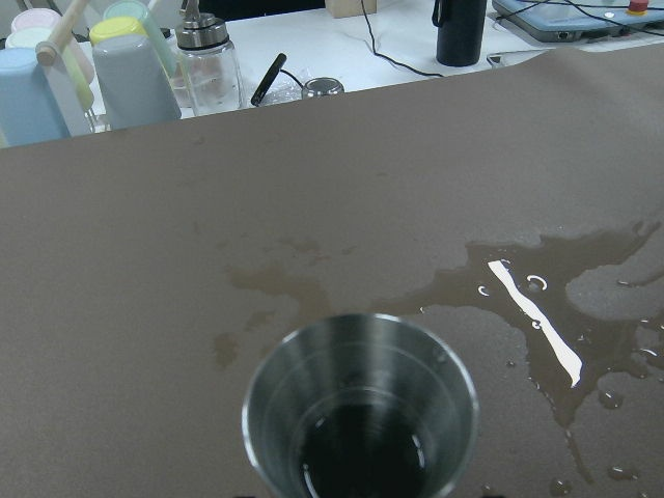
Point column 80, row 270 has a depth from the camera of 0.310 m.
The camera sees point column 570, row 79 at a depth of 0.467 m.
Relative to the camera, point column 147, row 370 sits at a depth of 0.248 m.
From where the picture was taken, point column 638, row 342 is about 0.242 m away.
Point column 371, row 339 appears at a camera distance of 0.119 m.
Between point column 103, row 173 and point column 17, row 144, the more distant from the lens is point column 17, row 144.
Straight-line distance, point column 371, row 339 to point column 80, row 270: 0.257 m.
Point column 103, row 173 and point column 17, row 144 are 0.160 m apart.
